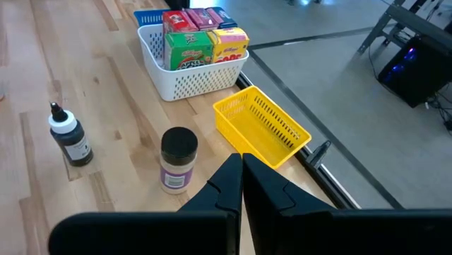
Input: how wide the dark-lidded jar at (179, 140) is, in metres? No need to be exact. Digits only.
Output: 0.04
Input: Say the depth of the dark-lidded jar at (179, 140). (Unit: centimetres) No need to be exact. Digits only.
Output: 28
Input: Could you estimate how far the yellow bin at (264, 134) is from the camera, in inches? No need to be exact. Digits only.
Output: 18
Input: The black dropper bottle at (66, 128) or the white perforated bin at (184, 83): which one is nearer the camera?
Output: black dropper bottle
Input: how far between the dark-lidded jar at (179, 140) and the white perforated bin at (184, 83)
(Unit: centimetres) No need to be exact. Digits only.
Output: 17
